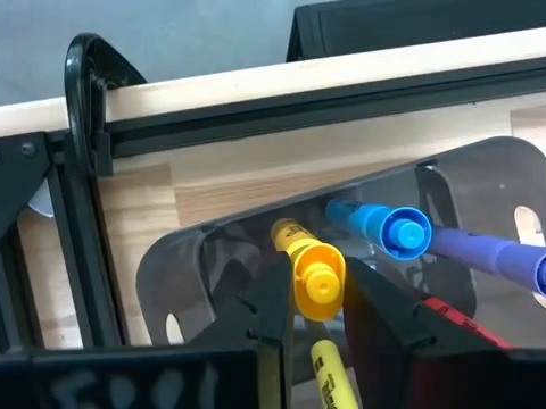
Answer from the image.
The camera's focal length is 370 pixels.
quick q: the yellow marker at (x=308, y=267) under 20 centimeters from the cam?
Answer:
yes
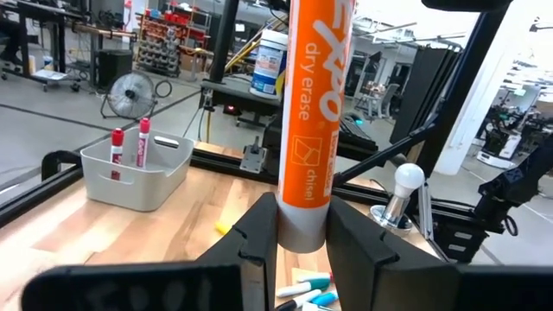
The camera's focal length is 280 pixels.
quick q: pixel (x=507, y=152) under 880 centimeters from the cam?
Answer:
yes
